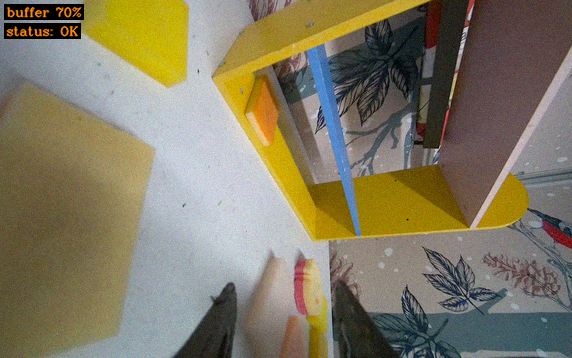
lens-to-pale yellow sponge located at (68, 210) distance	4 inches.
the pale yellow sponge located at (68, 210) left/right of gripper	Left.
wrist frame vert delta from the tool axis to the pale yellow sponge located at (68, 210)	Up by 1 inch.
